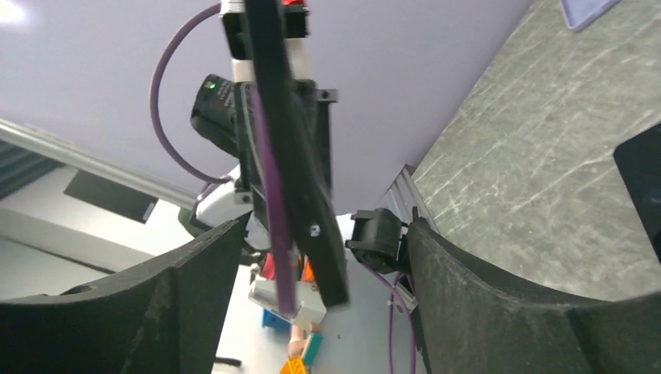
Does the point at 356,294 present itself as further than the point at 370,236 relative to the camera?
Yes

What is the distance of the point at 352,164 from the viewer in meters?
0.810

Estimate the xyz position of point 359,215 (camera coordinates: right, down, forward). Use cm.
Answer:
(3.7, 4.7, 53.5)

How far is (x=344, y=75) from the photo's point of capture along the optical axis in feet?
2.321

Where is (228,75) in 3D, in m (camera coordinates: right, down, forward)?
(-0.221, -0.226, 0.692)

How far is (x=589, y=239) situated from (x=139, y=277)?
41.3 cm

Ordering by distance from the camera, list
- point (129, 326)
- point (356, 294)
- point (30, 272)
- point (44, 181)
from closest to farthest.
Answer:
point (129, 326) < point (356, 294) < point (30, 272) < point (44, 181)

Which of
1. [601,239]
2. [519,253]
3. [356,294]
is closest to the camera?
[601,239]

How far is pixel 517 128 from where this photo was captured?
1.693 ft

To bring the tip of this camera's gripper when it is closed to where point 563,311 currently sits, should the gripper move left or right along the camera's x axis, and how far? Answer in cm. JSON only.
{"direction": "right", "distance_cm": 3.7}

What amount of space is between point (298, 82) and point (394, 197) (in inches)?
23.53

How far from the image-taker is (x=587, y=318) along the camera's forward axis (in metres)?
0.044

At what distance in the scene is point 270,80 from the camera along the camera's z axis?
0.342 ft

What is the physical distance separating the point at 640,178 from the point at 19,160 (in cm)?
395.7

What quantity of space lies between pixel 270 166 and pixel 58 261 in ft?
12.258

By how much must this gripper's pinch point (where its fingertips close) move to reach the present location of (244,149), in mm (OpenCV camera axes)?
(-65, -46, 109)

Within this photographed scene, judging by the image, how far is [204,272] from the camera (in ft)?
0.352

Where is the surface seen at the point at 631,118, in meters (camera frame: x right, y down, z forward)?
(0.319, -0.073, 0.361)

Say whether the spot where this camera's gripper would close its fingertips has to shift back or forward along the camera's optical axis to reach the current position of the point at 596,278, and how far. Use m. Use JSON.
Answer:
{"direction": "forward", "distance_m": 0.179}

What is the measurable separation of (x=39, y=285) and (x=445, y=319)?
3630 millimetres

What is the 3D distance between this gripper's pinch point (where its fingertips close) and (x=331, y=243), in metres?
0.017

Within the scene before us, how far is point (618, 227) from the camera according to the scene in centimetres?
32.9

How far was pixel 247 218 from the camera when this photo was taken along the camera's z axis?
56.1 cm

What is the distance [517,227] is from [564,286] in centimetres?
10.1

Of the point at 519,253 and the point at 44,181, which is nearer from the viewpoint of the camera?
the point at 519,253

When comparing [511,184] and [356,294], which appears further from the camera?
[356,294]

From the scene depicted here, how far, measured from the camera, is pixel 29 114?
2.342ft
